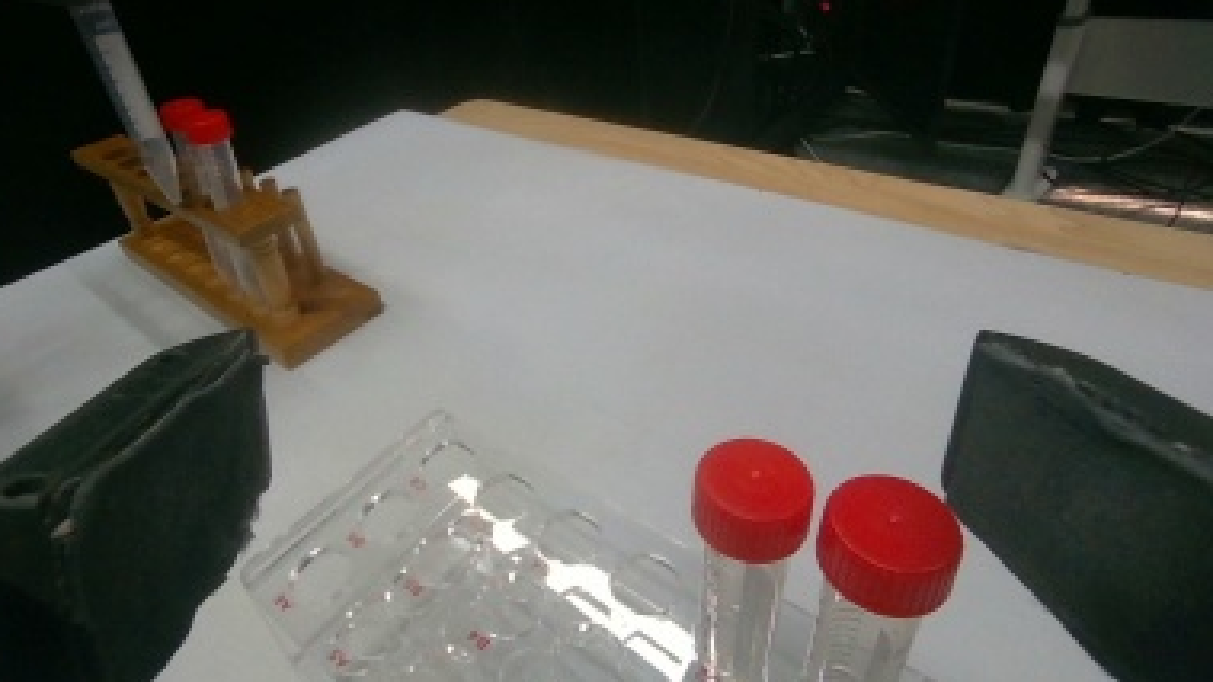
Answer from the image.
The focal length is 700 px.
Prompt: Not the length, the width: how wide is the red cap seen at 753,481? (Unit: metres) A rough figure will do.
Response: 0.02 m.

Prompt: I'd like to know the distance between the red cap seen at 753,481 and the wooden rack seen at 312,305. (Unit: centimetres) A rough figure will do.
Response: 33 cm.

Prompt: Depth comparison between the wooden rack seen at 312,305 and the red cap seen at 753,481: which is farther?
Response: The wooden rack.

